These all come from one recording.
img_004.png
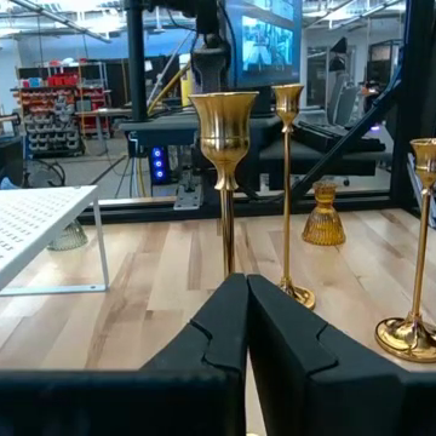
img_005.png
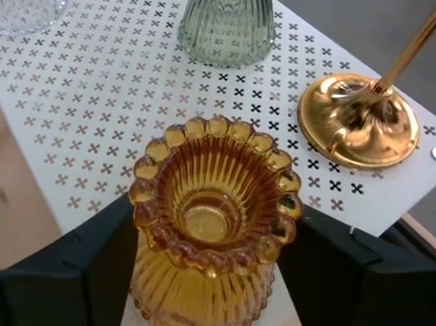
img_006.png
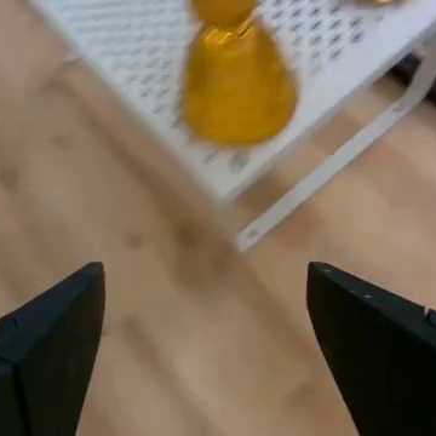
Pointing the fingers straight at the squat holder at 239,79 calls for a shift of 1 inch right and 2 inches up.
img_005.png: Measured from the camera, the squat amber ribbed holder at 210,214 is 4 inches away.
